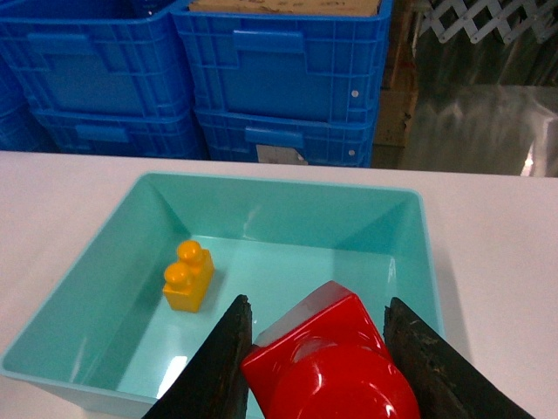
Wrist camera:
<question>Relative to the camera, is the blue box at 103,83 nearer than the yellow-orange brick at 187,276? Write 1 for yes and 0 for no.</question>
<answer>0</answer>
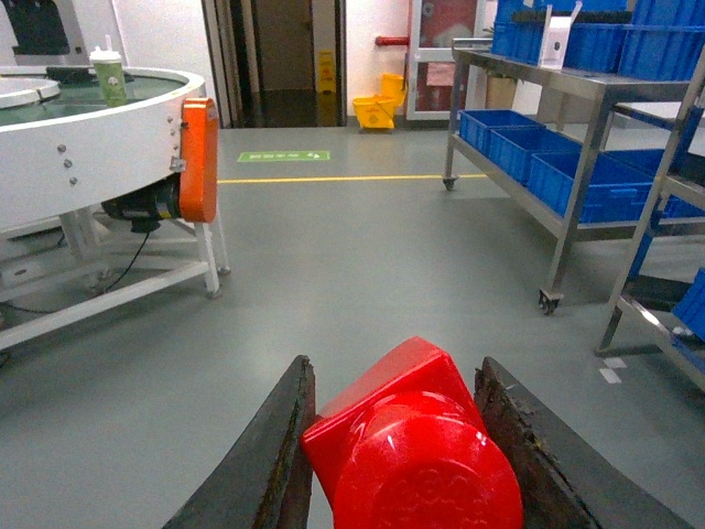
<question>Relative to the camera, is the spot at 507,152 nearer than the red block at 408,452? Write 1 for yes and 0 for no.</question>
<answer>0</answer>
